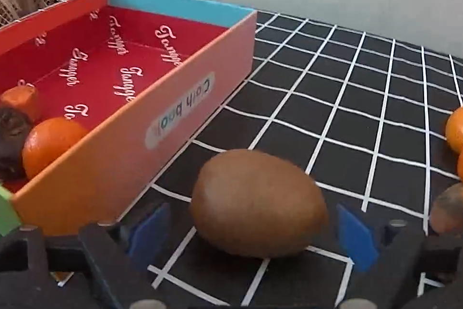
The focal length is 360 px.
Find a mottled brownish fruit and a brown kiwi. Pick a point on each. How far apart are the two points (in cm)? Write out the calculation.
Mottled brownish fruit: at (457, 208), depth ≈ 16.2 cm
Brown kiwi: at (257, 203), depth ≈ 12.5 cm
Gap across the image ≈ 10.6 cm
Depth gap = 16.2 - 12.5 = 3.7 cm
Straight-line distance = sqrt(gap across the image^2 + depth gap^2) = sqrt(10.6^2 + 3.7^2) = 11.2 cm
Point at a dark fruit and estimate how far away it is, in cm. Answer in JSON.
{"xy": [1, 142], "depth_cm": 16.3}
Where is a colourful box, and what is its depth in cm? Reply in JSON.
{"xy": [185, 103], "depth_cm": 20.5}
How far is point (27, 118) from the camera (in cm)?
18.9
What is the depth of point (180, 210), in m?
0.177
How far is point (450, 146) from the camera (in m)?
0.241
